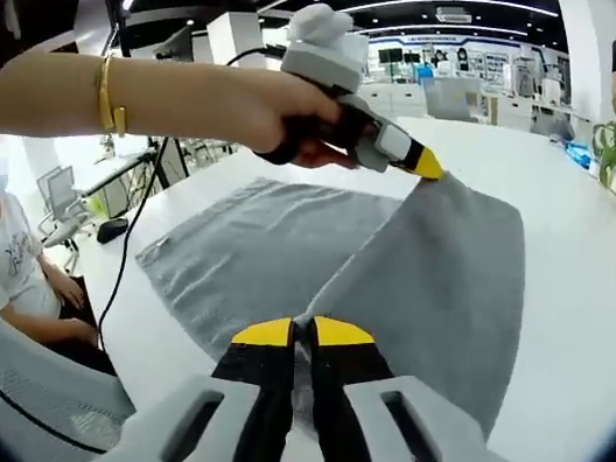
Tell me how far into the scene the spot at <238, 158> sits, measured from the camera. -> 0.768 metres
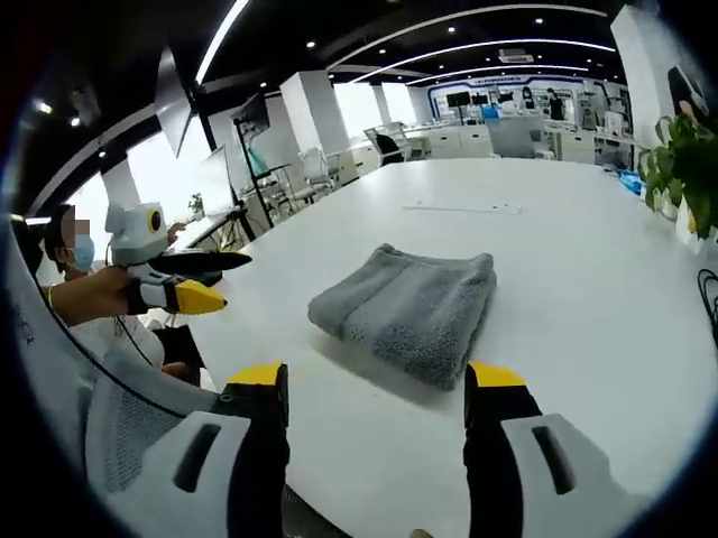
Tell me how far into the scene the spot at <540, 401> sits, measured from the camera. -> 0.144 metres
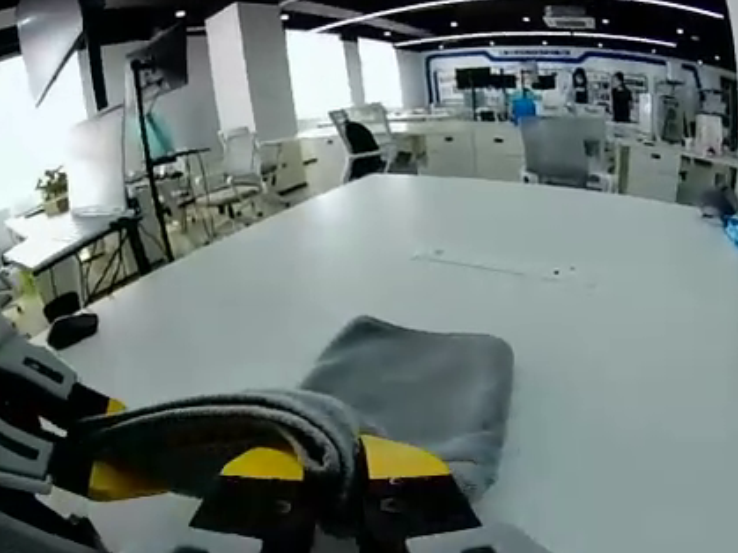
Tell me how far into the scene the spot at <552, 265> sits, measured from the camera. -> 0.547 metres
